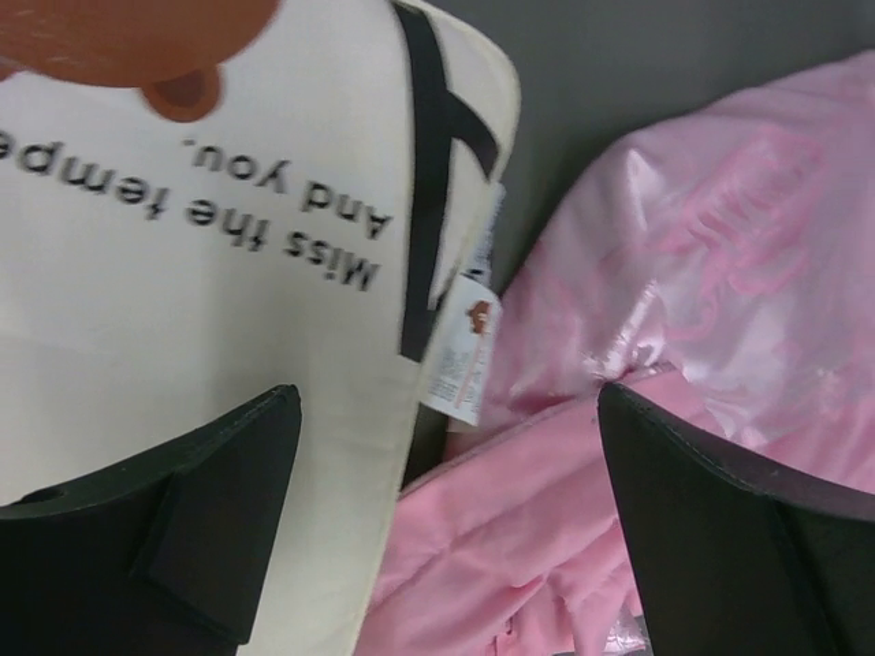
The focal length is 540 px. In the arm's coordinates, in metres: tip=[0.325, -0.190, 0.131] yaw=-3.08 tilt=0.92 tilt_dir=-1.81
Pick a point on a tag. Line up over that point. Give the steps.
Tag: pixel (454, 395)
Spot straight below the gripper: (409, 383)
Gap right in the picture ≈ 0.020 m
Gap up in the picture ≈ -0.006 m
Picture right, in the arm's axes = (cos(yaw), sin(yaw)) = (cos(-3.08), sin(-3.08)) = (-0.998, -0.062)
Picture up, in the arm's axes = (-sin(yaw), cos(yaw)) = (0.062, -0.998)
Move = gap right × picture right + gap up × picture up = 0.020 × (-0.998, -0.062) + (-0.006) × (0.062, -0.998) = (-0.020, 0.005) m
Goal = tip + move = (0.325, -0.190) + (-0.020, 0.005) = (0.305, -0.185) m
Distance to move = √((-0.020)² + 0.005²) = 0.021 m
Lined up already (within 0.02 m)? 0.021 ≥ 0.02, so no
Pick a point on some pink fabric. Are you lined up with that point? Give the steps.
Pink fabric: pixel (700, 274)
Spot straight below the gripper: (409, 383)
Gap right in the picture ≈ 0.186 m
Gap up in the picture ≈ 0.048 m
Picture right, in the arm's axes = (cos(yaw), sin(yaw)) = (cos(-3.08), sin(-3.08)) = (-0.998, -0.062)
Picture up, in the arm's axes = (-sin(yaw), cos(yaw)) = (0.062, -0.998)
Move = gap right × picture right + gap up × picture up = 0.186 × (-0.998, -0.062) + 0.048 × (0.062, -0.998) = (-0.183, -0.059) m
Goal = tip + move = (0.325, -0.190) + (-0.183, -0.059) = (0.142, -0.249) m
Distance to move = √((-0.183)² + (-0.059)²) = 0.192 m
Lined up (within 0.02 m)? 0.192 ≥ 0.02, so no
